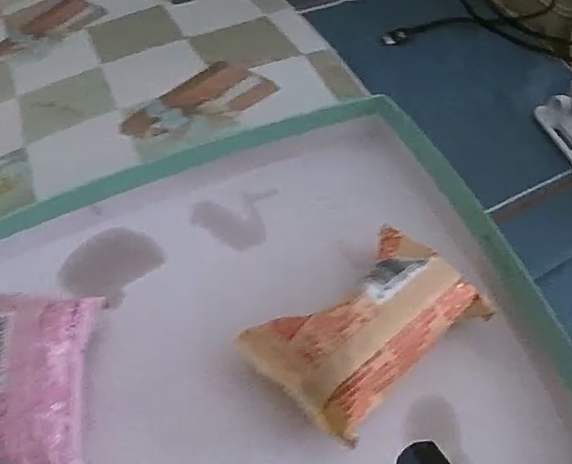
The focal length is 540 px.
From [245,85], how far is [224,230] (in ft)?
0.394

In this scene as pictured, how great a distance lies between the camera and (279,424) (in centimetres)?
22.3

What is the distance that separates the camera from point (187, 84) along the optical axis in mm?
353

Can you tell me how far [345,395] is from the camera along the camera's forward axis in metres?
0.203

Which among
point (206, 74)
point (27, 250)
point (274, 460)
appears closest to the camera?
point (274, 460)

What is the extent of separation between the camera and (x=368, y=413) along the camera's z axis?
0.687ft

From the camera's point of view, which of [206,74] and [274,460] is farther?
[206,74]

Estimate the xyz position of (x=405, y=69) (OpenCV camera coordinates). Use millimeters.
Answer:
(88, -116, 370)

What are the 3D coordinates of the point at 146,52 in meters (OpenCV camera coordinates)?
(-0.099, -0.135, 0.378)

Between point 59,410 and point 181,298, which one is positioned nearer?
point 59,410

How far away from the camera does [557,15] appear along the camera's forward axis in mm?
433

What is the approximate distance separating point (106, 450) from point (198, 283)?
0.093 metres

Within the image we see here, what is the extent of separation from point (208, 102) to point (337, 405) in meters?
0.217

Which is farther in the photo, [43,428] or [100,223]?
[100,223]

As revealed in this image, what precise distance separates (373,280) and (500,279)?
78 millimetres

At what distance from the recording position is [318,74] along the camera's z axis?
0.360 metres

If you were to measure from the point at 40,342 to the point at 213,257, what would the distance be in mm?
99

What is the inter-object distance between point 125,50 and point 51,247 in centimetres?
18.3

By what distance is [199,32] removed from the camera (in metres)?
0.392

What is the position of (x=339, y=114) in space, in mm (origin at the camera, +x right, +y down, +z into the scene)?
(32, -67, 304)

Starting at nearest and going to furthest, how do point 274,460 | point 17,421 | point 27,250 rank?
point 17,421 < point 274,460 < point 27,250

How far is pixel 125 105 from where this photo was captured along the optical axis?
0.342 m

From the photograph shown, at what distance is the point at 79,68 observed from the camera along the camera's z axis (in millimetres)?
371
